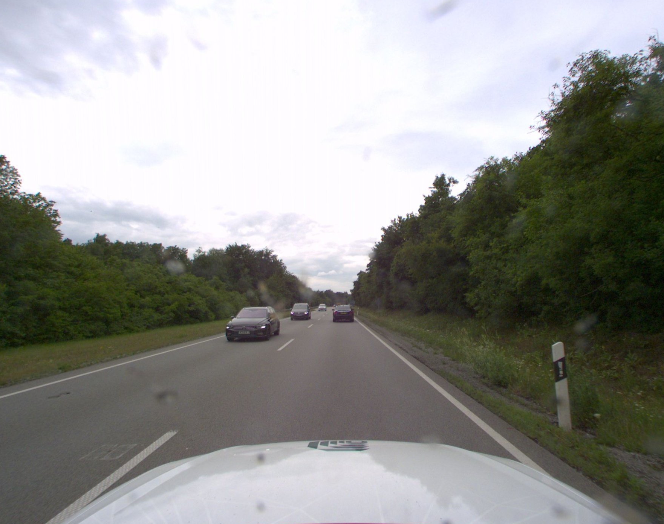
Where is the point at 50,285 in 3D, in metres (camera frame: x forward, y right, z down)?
(23.99, -18.42, 1.60)

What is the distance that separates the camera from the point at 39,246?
2450 cm

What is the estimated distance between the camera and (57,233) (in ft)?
89.9

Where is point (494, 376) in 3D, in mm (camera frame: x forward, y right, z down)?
(6636, 3056, 2120)

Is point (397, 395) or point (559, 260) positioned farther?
point (559, 260)

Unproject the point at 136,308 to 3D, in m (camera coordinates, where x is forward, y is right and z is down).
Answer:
(30.95, -16.67, 3.95)

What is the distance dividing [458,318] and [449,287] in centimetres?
225

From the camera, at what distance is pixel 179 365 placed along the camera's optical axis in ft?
30.2

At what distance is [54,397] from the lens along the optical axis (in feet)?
19.6

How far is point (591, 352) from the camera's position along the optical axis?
8.70m

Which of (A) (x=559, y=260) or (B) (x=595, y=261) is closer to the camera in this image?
(B) (x=595, y=261)

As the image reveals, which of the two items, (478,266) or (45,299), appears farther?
(45,299)

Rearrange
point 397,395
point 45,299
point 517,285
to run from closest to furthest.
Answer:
point 397,395, point 517,285, point 45,299

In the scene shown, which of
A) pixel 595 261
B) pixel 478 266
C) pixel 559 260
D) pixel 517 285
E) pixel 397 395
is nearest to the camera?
pixel 397 395

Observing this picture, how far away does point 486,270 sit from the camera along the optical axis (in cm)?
1487

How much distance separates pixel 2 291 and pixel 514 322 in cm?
2411

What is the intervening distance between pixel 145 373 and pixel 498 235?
14307mm

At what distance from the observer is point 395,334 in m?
18.5

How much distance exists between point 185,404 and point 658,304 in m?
9.60

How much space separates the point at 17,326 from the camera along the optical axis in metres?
19.6

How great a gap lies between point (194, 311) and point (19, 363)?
100ft

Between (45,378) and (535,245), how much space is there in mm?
13800

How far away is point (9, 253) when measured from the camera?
1971 cm
